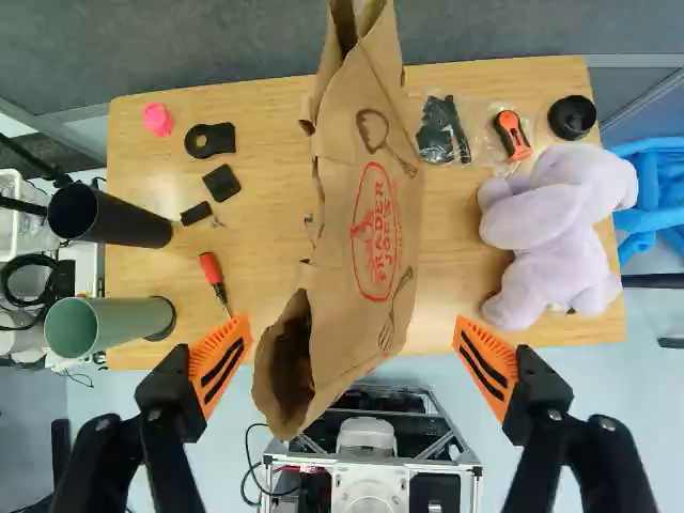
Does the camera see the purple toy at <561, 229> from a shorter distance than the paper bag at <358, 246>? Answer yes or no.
no
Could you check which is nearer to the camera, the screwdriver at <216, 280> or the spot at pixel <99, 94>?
the screwdriver at <216, 280>
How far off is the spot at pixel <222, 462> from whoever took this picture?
approximately 1185 mm
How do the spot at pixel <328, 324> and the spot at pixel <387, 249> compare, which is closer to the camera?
the spot at pixel <328, 324>
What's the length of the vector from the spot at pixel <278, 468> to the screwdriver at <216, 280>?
approximately 459 mm
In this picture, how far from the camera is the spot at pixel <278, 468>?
approximately 587 mm
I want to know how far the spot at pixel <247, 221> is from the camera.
approximately 535 mm
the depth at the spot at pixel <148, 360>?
approximately 521 mm
